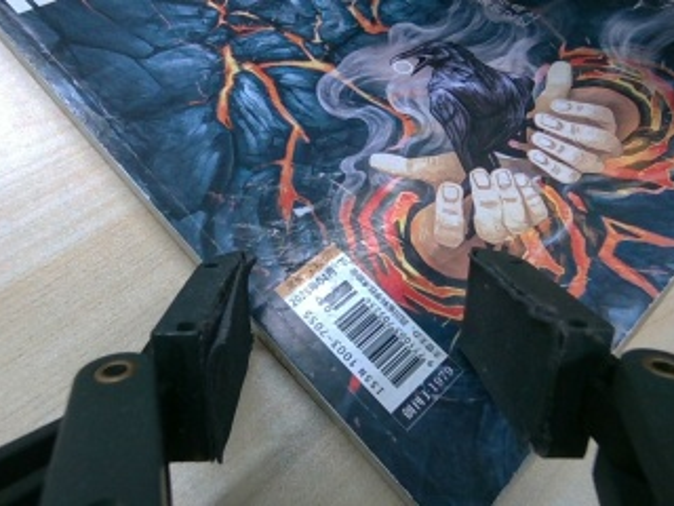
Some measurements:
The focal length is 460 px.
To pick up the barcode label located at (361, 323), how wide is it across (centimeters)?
About 1.6 centimeters.
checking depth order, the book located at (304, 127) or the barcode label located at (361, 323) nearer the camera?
That's the barcode label.
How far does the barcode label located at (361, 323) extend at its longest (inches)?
close to 1.5 inches
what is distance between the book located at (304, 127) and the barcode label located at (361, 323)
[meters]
Roughly 0.063 meters.
